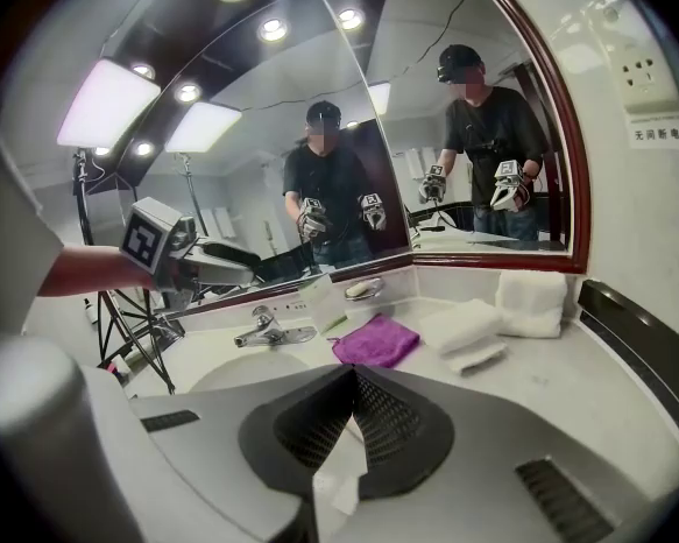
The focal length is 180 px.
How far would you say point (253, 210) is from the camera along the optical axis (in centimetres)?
202.0

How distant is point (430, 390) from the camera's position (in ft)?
0.20

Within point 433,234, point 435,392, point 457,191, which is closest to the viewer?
point 435,392

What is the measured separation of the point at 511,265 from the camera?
0.804 ft

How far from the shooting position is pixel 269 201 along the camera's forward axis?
1958mm

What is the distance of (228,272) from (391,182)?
1.274 ft

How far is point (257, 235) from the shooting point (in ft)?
6.96

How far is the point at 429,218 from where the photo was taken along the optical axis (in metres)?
2.04

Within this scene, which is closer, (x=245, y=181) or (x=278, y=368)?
(x=278, y=368)

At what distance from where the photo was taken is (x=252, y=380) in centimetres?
37.1

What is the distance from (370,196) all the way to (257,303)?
510 mm

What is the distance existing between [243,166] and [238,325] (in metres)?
2.06

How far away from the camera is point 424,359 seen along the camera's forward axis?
0.28m

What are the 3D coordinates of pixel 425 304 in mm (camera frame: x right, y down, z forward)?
(228, 88, 427)

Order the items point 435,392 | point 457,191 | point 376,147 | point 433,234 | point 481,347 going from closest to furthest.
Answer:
point 435,392 → point 481,347 → point 376,147 → point 433,234 → point 457,191

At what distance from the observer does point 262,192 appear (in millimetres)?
1935

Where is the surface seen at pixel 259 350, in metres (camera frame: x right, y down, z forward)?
(-0.245, 0.235, 0.481)

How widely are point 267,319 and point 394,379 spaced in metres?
0.46

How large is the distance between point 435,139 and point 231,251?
256.8cm

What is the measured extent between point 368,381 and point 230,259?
11.42 inches

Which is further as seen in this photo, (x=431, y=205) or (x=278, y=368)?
(x=431, y=205)

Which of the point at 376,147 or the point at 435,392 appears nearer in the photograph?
the point at 435,392

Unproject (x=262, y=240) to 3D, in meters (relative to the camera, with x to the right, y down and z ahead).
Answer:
(-0.976, -0.391, 2.130)
